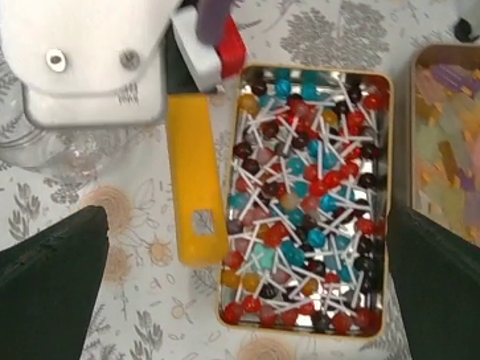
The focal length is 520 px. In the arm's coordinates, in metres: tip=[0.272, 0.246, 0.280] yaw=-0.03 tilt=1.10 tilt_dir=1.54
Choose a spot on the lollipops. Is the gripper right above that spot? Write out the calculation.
Lollipops: at (307, 200)
Spot straight below the gripper: (253, 252)
Offset right in the picture: about 0.041 m
Offset up in the picture: about 0.040 m
Picture right, in the arm's axes = (cos(yaw), sin(yaw)) = (cos(-0.03), sin(-0.03)) = (1.000, -0.030)
Picture up, in the arm's axes = (-sin(yaw), cos(yaw)) = (0.030, 1.000)
Move = offset right * picture right + offset up * picture up = 0.041 * (1.000, -0.030) + 0.040 * (0.030, 1.000) = (0.042, 0.039) m
Goal = tip + move = (0.272, 0.246) + (0.042, 0.039) = (0.314, 0.285) m
Length of the move = sqrt(0.042^2 + 0.039^2) = 0.057 m
Lined up (within 0.02 m)? 0.057 >= 0.02, so no
